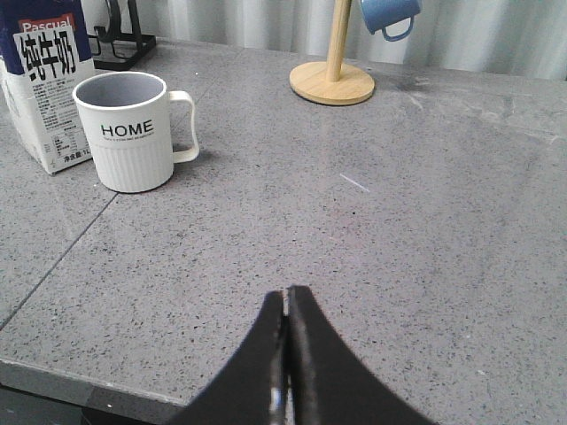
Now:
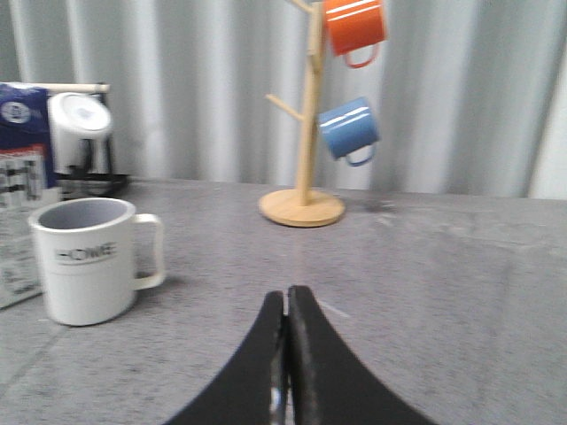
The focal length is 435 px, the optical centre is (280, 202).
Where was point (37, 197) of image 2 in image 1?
[72, 68]
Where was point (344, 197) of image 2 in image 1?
[376, 71]
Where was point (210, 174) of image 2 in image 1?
[238, 38]
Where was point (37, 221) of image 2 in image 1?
[77, 96]
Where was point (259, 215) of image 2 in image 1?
[287, 89]
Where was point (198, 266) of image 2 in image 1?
[229, 141]
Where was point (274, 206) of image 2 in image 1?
[303, 81]
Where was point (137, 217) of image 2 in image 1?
[171, 94]
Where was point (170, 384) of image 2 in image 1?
[210, 250]
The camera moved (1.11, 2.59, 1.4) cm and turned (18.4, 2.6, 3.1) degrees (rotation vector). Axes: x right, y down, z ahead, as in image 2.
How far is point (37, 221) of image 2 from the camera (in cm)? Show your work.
In image 1: (77, 96)
Lens distortion: small
Corrected for the turn = (77, 96) rotated by (-18.4, -2.6, -3.1) degrees = (55, 249)
Disparity in y = 249 - 221 = 28 px
Pixels from centre = 249 - 202 = 47 px
Depth = (focal length * move down - pixels from centre * move ahead) / disparity = (435 * 2.59 - 47 * 1.4) / 28 = (1126.65 - 65.8) / 28 = 1060.85 / 28 = 37.9 cm
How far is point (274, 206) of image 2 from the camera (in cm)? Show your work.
In image 1: (303, 81)
Lens distortion: small
Corrected for the turn = (303, 81) rotated by (-18.4, -2.6, -3.1) degrees = (280, 223)
Disparity in y = 223 - 206 = 17 px
Pixels from centre = 223 - 202 = 21 px
Depth = (focal length * move down - pixels from centre * move ahead) / disparity = (435 * 2.59 - 21 * 1.4) / 17 = (1126.65 - 29.4) / 17 = 1097.25 / 17 = 64.5 cm
